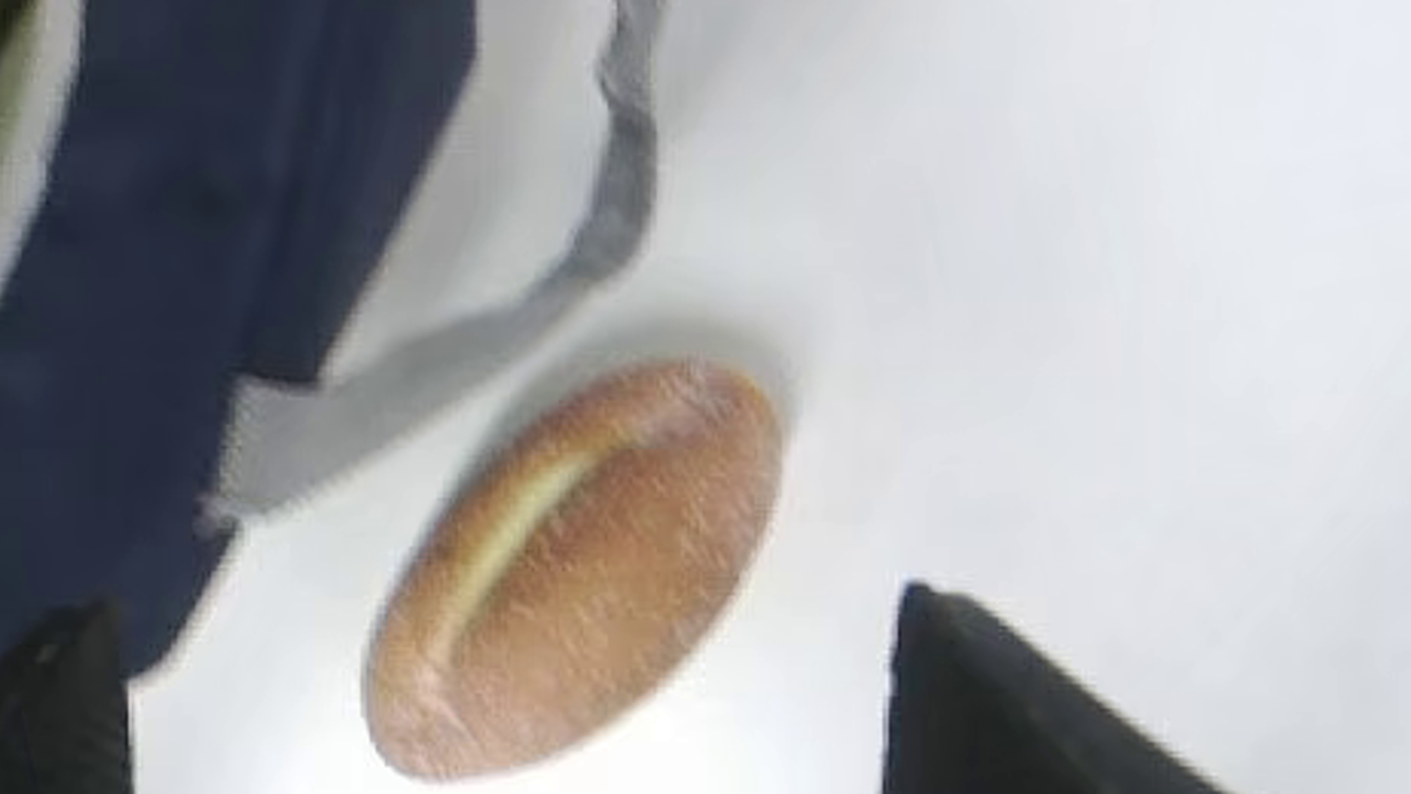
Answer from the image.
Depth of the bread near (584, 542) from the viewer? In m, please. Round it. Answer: 0.31 m.
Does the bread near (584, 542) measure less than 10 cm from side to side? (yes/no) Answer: Yes.
